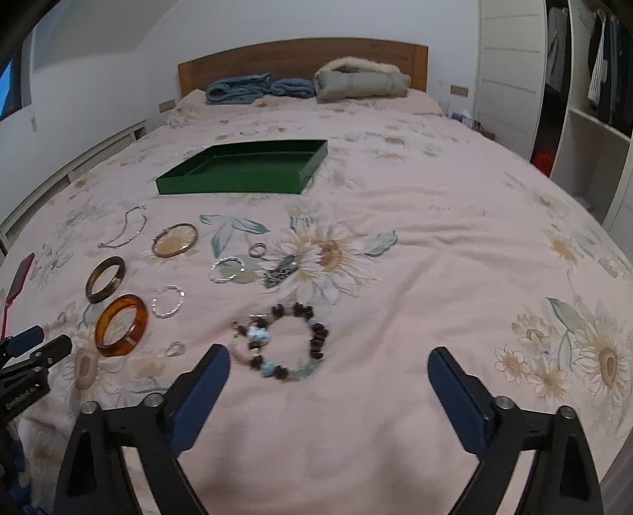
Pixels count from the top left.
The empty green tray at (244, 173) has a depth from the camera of 37.7 centimeters.
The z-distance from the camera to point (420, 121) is 90.4 centimeters.
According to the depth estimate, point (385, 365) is 17.6 centimeters from the camera.
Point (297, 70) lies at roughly 147.3 centimeters from the camera.
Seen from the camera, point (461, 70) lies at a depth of 140.1 centimeters.
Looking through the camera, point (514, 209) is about 33.4 centimeters away.
